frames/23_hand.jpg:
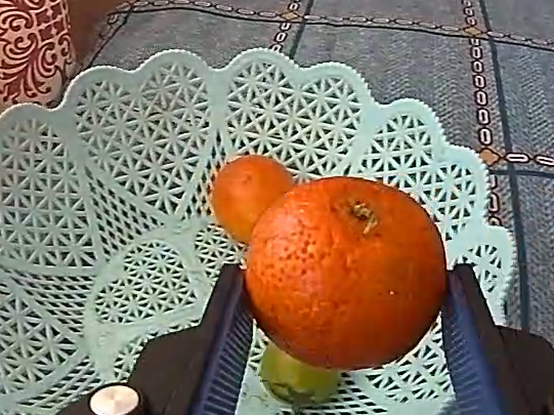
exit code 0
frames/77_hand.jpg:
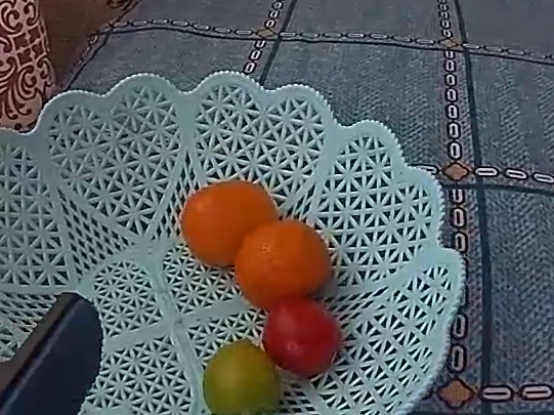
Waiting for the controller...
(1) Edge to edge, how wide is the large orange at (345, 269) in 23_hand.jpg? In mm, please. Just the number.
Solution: 37
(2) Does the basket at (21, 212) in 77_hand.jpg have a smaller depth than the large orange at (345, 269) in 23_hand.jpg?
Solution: no
